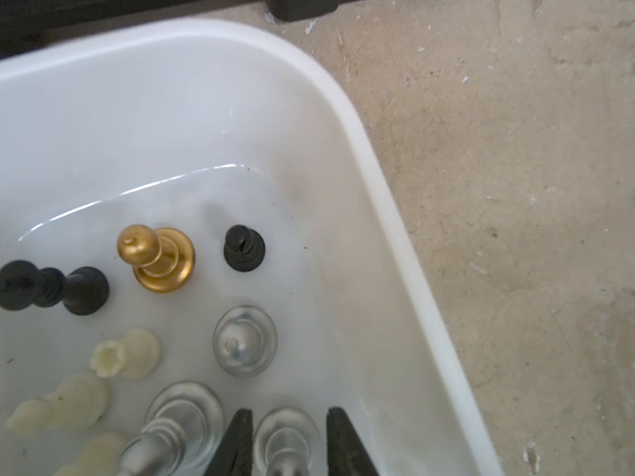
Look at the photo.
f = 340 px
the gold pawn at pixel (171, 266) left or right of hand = left
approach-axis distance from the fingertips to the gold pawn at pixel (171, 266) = 0.053 m
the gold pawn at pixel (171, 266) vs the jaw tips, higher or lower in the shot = higher
